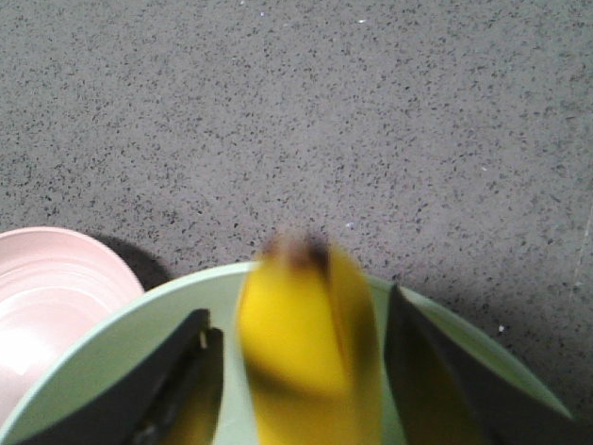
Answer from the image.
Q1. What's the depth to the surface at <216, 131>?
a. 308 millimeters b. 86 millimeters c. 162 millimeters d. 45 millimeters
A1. a. 308 millimeters

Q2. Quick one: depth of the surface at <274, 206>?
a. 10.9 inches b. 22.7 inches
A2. a. 10.9 inches

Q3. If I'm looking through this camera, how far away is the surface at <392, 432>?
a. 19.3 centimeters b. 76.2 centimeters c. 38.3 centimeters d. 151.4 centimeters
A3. a. 19.3 centimeters

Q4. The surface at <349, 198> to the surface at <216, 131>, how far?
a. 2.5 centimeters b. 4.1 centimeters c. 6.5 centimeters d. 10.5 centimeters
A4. d. 10.5 centimeters

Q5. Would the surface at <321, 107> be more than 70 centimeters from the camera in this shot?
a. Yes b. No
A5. b. No

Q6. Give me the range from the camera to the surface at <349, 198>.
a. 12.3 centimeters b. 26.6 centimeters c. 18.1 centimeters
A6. b. 26.6 centimeters

